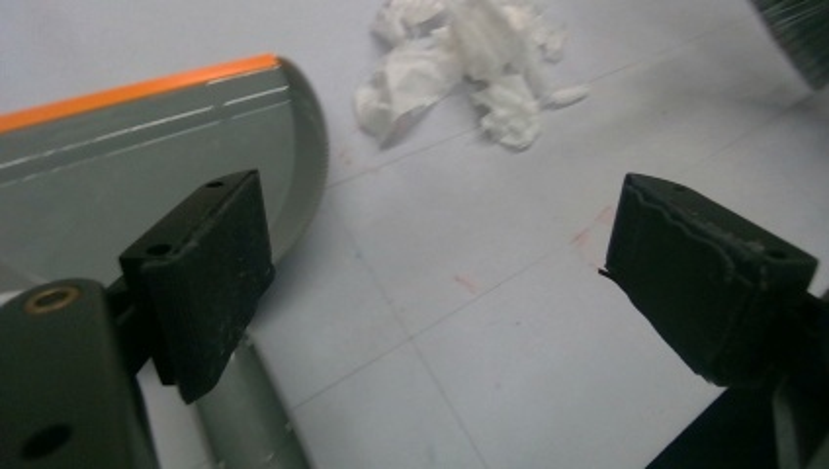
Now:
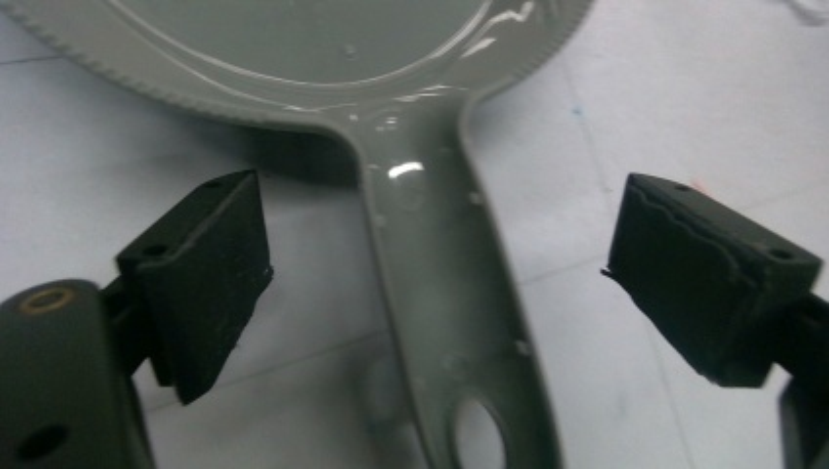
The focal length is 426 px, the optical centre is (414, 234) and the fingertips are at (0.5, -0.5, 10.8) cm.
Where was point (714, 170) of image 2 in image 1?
[471, 265]
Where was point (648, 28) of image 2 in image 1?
[401, 187]
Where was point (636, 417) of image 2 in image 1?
[444, 460]
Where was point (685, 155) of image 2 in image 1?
[445, 261]
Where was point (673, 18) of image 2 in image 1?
[418, 175]
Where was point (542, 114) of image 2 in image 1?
[333, 263]
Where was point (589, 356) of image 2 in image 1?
[397, 423]
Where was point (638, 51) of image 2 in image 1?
[397, 203]
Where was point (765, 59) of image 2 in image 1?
[491, 182]
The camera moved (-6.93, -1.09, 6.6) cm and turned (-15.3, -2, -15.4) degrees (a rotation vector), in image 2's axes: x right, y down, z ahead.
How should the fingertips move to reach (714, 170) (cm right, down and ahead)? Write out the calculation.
Match in image 1: (471, 265)
Lens distortion: small
Corrected for the turn = (471, 265) rotated by (15.3, 2, 15.4) degrees = (492, 168)
Shift in x = 492 − 714 = -222 px
Pixels from centre = 492 − 414 = 78 px
Depth = (focal length × move right − pixels from centre × move ahead) ÷ shift = (426 × (-6.93) − 78 × 6.6) ÷ (-222) = (-2952.18 − 514.8) ÷ (-222) = -3466.98 ÷ (-222) = 15.6 cm
Right of the camera = (x − centre x) × depth ÷ focal length = (714 − 414) × 15.6 ÷ 426 = 11.0 cm
Down from the camera = (y − centre y) × depth ÷ focal length = (170 − 234) × 15.6 ÷ 426 = -2.3 cm
From the fingertips = (right, down, depth) − fingertips = (11.0, -2.3, 15.6) − (0.5, -0.5, 10.8) = (10.5, -1.8, 4.8) cm
Would the fingertips close on that exact spot? no
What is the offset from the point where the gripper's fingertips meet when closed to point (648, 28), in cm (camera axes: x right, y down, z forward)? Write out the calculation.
Match in image 1: (401, 187)
Lens distortion: small
Corrected for the turn = (401, 187) rotated by (15.3, 2, 15.4) degrees = (445, 67)
Shift in x = 445 − 648 = -203 px
Pixels from centre = 445 − 414 = 31 px
Depth = (focal length × move right − pixels from centre × move ahead) ÷ shift = (426 × (-6.93) − 31 × 6.6) ÷ (-203) = (-2952.18 − 204.6) ÷ (-203) = -3156.78 ÷ (-203) = 15.6 cm
Right of the camera ≈ 8.6 cm
Down from the camera ≈ -7.7 cm
From the fingertips = (right, down, depth) − fingertips = (8.6, -7.7, 15.6) − (0.5, -0.5, 10.8) = (8.1, -7.2, 4.8) cm
Would the fingertips close on that exact spot? no
